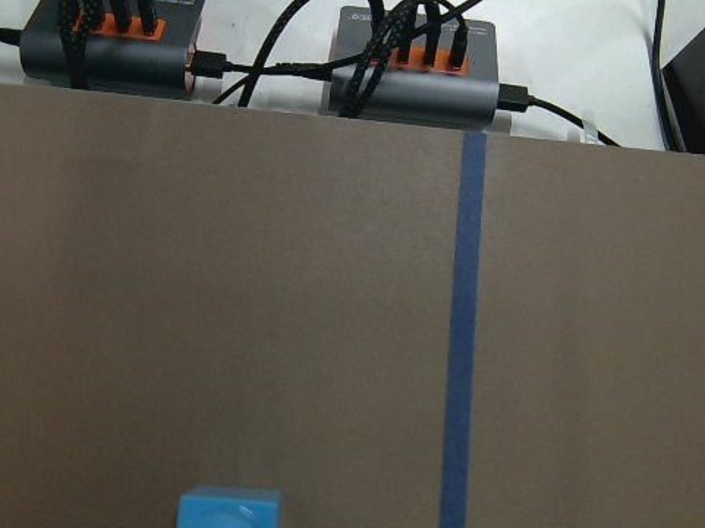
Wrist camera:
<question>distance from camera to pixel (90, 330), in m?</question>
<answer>0.264 meters</answer>
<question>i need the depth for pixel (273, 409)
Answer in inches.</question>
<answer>10.4 inches</answer>
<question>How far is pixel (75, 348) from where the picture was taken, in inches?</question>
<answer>10.3 inches</answer>
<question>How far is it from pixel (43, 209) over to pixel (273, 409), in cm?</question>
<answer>12.5 centimeters</answer>
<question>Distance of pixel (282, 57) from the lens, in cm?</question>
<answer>41.0 centimeters</answer>
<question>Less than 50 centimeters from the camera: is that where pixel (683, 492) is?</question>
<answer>yes</answer>
